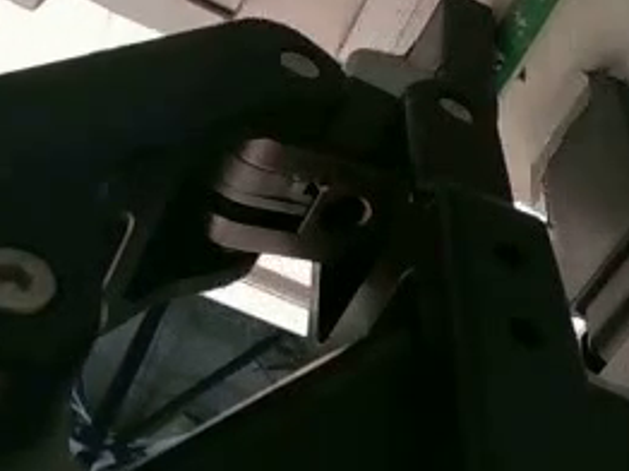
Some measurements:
- pixel (162, 373) camera depth: 1556 millimetres.
- pixel (181, 282) camera depth: 106 millimetres.
- pixel (241, 116) camera depth: 102 millimetres.
